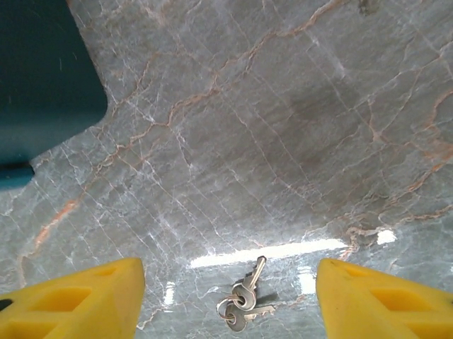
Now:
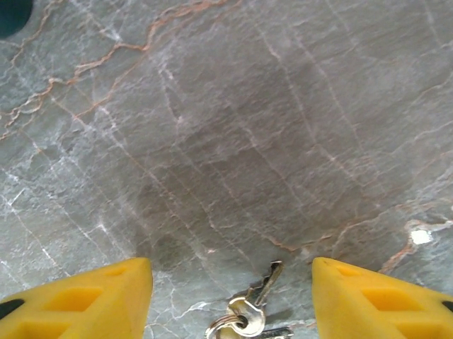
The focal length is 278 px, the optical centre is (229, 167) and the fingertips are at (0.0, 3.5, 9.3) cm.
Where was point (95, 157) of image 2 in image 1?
[144, 191]
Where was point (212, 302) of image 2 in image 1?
[222, 287]
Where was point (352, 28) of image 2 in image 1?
[289, 103]
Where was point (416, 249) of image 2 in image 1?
[358, 249]
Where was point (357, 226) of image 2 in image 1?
[312, 232]
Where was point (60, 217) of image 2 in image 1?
[126, 229]
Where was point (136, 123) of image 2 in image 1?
[166, 169]
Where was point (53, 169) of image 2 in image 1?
[121, 198]
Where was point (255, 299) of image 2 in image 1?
[248, 284]
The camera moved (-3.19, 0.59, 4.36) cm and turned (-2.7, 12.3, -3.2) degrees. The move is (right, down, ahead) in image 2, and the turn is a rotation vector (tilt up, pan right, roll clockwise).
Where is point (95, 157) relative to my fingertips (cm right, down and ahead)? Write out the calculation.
Same point in image 1: (144, 191)
Lens distortion: small
Corrected for the turn = (144, 191) rotated by (2.7, -12.3, 3.2) degrees = (72, 172)
Disparity in x = 72 - 95 = -23 px
Pixels from centre = 72 - 229 = -157 px
Depth = (focal length * move right - pixels from centre * move ahead) / disparity = (278 * (-3.19) - (-157) * 4.36) / (-23) = (-886.82 - (-684.52)) / (-23) = -202.3 / (-23) = 8.8 cm
Right of the camera = (x - centre x) * depth / focal length = (95 - 229) * 8.8 / 278 = -4.2 cm
Down from the camera = (y - centre y) * depth / focal length = (157 - 167) * 8.8 / 278 = -0.3 cm
From the fingertips = (right, down, depth) - fingertips = (-4.2, -0.3, 8.8) - (0.0, 3.5, 9.3) = (-4.2, -3.8, -0.5) cm
Between the fingers? no
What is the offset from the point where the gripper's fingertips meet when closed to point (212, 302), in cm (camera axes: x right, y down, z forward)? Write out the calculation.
Same point in image 1: (222, 287)
Lens distortion: small
Corrected for the turn = (222, 287) rotated by (2.7, -12.3, 3.2) degrees = (155, 273)
Disparity in x = 155 - 212 = -57 px
Pixels from centre = 155 - 229 = -74 px
Depth = (focal length * move right - pixels from centre * move ahead) / disparity = (278 * (-3.19) - (-74) * 4.36) / (-57) = (-886.82 - (-322.64)) / (-57) = -564.18 / (-57) = 9.9 cm
Right of the camera = (x - centre x) * depth / focal length = (212 - 229) * 9.9 / 278 = -0.6 cm
Down from the camera = (y - centre y) * depth / focal length = (302 - 167) * 9.9 / 278 = 4.8 cm
From the fingertips = (right, down, depth) - fingertips = (-0.6, 4.8, 9.9) - (0.0, 3.5, 9.3) = (-0.6, 1.3, 0.6) cm
Between the fingers? maybe
